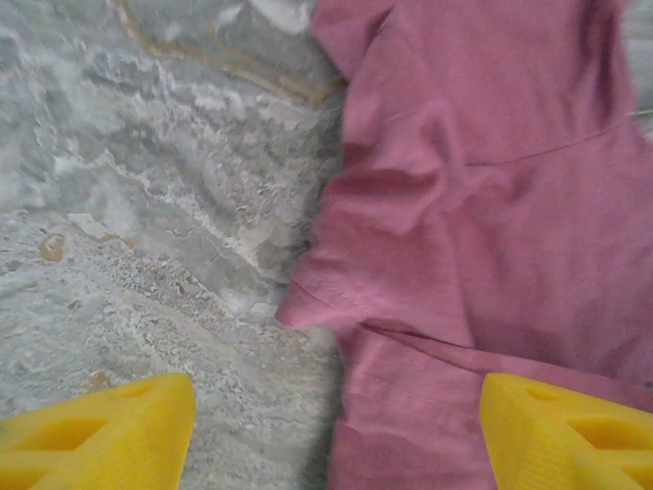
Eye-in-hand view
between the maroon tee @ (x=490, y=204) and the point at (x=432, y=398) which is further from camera The maroon tee @ (x=490, y=204).
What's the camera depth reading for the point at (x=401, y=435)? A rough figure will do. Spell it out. Six inches.
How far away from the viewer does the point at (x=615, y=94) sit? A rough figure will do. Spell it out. Nine inches.
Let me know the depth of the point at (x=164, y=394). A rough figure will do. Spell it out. Three inches.
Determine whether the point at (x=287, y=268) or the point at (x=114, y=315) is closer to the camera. The point at (x=114, y=315).
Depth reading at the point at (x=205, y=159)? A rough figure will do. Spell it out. Six inches.
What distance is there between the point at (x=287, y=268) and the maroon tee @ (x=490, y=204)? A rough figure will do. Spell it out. Four inches.
